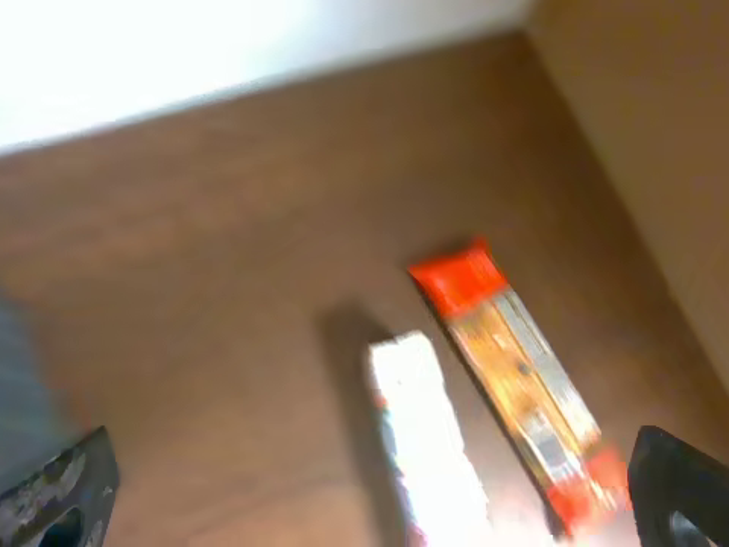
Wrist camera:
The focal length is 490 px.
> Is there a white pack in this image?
Yes
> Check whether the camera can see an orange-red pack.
Yes
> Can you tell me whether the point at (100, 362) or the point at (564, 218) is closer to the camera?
The point at (100, 362)
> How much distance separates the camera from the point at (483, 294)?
0.494 m
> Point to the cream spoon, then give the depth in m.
This photo doesn't show any cream spoon.
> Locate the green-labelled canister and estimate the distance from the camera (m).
No green-labelled canister in view, so I can't say.
